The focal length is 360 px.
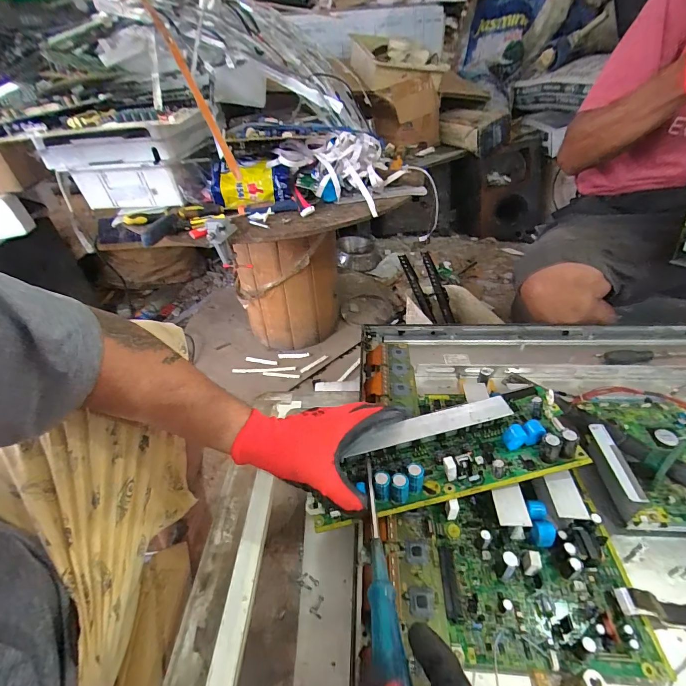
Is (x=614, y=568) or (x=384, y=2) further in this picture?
(x=384, y=2)

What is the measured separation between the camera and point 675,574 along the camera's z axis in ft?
1.189

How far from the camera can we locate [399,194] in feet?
2.527

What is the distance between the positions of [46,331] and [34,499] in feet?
0.524

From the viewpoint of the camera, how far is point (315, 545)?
1.434 ft

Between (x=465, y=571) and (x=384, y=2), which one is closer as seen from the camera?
(x=465, y=571)

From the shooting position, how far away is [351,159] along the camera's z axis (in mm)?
705

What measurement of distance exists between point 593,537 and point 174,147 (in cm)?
86.6

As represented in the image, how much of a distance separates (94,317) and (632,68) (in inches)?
39.78

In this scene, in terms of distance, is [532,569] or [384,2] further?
[384,2]

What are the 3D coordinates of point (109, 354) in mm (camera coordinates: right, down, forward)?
(-220, 11, 335)

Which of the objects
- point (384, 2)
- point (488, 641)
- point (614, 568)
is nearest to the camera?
point (488, 641)

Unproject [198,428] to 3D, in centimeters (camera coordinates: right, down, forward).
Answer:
(-14.7, 8.7, 36.4)

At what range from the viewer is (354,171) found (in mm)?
689

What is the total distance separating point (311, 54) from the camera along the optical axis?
0.986 m

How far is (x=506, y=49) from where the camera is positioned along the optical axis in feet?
6.032

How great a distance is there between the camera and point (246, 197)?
2.306 feet

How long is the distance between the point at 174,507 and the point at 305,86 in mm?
796

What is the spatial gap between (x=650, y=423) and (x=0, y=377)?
695 millimetres

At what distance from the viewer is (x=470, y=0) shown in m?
1.877

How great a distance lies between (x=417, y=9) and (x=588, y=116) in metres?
1.574

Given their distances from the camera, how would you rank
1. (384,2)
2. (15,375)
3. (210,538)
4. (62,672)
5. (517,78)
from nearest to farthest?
(62,672), (15,375), (210,538), (384,2), (517,78)

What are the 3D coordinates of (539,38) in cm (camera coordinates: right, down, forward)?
(100.8, -156.3, 182.5)
